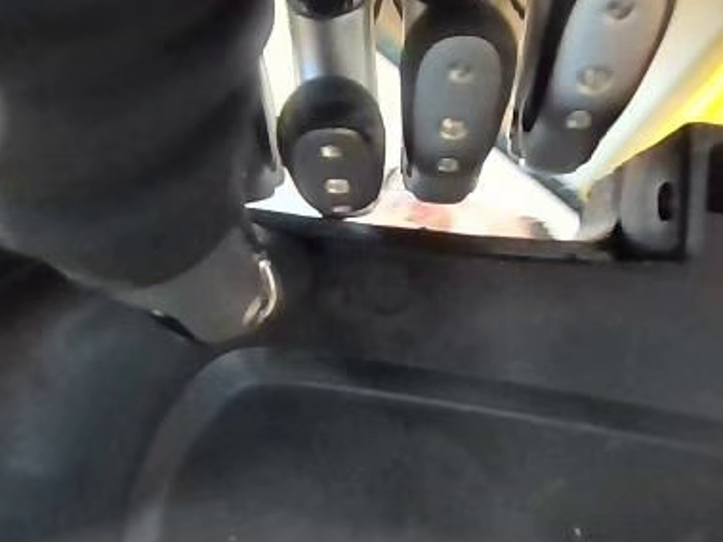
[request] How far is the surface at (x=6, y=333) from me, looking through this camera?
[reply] ~12.5 centimeters
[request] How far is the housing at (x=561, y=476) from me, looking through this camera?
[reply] ~13.5 centimeters
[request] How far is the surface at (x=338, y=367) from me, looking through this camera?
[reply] ~13.6 centimeters
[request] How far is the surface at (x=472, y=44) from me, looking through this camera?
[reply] ~8.1 centimeters
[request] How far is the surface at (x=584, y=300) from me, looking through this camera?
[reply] ~12.7 centimeters
